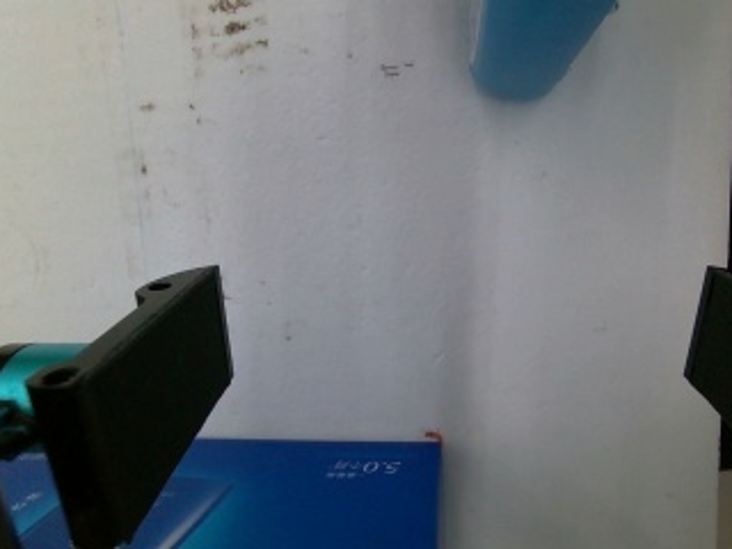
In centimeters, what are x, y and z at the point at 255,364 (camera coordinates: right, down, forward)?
(-5.8, 4.8, 27.0)

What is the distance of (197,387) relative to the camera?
92 mm

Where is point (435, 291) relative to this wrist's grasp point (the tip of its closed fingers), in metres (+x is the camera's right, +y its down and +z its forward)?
(0.015, 0.001, 0.138)

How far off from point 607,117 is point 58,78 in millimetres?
279

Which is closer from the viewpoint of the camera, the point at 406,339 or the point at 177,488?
the point at 177,488

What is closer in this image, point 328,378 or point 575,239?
point 575,239

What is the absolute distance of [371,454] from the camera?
0.25m

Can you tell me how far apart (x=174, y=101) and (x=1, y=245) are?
126 millimetres

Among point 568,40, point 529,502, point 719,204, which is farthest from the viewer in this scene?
point 529,502

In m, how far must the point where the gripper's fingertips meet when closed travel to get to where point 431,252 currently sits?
0.14

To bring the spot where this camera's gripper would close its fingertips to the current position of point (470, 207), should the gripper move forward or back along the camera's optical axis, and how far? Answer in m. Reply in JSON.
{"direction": "forward", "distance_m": 0.131}

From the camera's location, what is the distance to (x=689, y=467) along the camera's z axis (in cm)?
23.9

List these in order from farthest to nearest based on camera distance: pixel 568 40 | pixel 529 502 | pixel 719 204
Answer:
pixel 529 502
pixel 719 204
pixel 568 40

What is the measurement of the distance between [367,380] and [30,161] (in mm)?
212

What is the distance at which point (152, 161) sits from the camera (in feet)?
0.88

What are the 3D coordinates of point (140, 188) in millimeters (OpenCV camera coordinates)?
(-116, -45, 271)

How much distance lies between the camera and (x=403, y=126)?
24.4 cm

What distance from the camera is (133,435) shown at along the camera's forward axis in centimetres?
7.3

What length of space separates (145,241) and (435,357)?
164 millimetres

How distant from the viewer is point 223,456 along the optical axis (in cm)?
25.6

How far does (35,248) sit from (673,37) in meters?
0.34

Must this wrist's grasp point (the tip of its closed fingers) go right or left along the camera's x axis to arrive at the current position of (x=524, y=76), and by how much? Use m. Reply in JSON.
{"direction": "right", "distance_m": 0.044}

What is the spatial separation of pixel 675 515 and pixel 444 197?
0.20 m

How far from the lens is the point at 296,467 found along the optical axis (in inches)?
9.43

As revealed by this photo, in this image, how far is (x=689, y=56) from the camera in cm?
21.9

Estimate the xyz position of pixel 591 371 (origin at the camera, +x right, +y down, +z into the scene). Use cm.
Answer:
(11.4, 4.9, 24.2)
